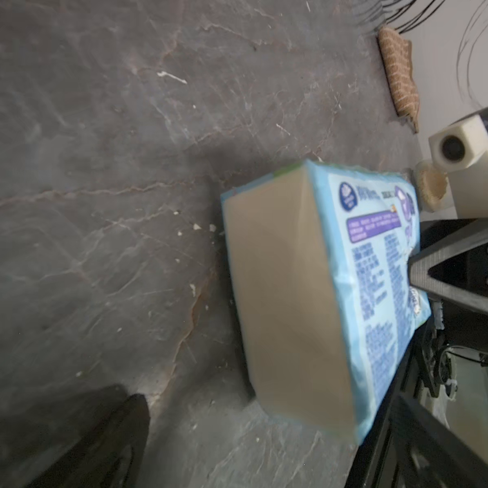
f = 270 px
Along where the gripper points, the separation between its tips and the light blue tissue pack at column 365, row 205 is 0.05 m.
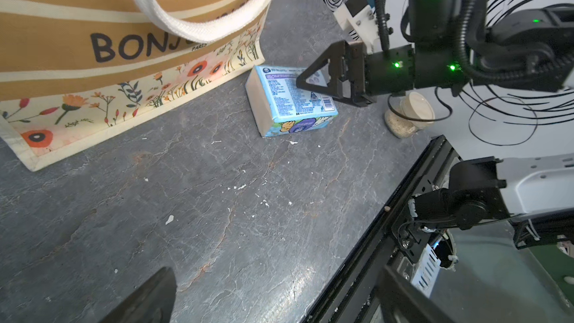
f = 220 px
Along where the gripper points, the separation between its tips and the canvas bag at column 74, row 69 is 0.12 m.
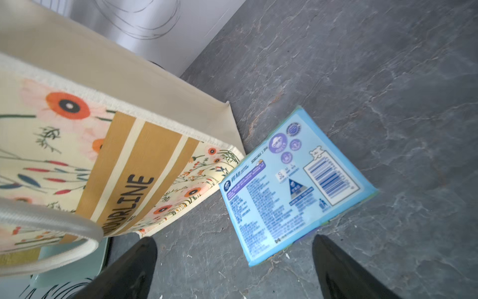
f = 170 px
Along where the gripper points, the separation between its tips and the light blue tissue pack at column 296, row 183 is 0.06 m.
